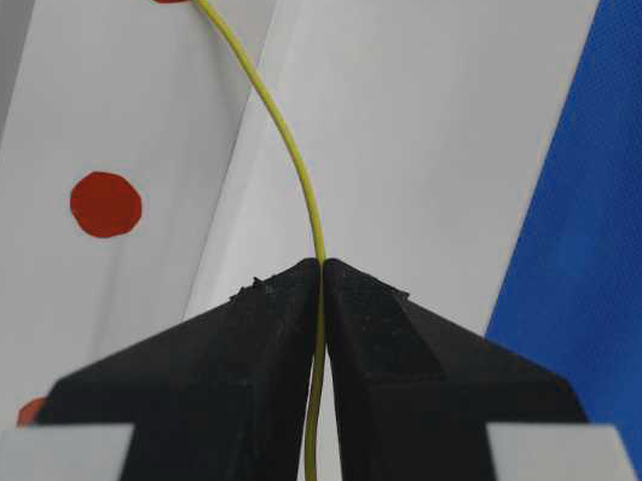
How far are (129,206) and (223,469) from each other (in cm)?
13.2

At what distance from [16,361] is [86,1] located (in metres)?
0.09

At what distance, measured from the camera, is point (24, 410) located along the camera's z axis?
0.20 m

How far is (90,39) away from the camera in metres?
0.18

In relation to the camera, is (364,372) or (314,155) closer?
(364,372)

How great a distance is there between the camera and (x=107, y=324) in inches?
7.66

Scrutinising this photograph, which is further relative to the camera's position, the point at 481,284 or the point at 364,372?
the point at 481,284

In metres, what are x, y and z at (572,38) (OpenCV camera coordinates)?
(0.070, -0.056, 0.216)

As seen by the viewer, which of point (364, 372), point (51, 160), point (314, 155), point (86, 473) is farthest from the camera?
point (314, 155)

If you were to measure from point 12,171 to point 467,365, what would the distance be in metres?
0.14

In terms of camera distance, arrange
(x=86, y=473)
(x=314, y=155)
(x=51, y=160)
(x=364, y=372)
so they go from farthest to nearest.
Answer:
(x=314, y=155) > (x=51, y=160) > (x=364, y=372) > (x=86, y=473)

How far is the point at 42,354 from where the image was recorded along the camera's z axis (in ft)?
0.64

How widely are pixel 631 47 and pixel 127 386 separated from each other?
0.20 meters

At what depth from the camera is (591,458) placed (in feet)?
0.22

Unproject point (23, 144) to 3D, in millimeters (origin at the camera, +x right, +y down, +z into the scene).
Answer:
(-71, -23, 183)

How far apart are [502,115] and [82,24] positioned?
0.11 m

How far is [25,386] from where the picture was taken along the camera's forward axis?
0.641 ft

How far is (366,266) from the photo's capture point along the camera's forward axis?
22.2cm

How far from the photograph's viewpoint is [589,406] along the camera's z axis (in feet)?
0.80

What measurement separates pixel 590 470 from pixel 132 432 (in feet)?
0.13

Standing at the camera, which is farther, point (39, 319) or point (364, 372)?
point (39, 319)

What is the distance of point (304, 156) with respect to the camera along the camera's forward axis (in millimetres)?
212

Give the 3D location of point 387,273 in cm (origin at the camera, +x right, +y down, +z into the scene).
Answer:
(1.9, 1.0, 22.3)
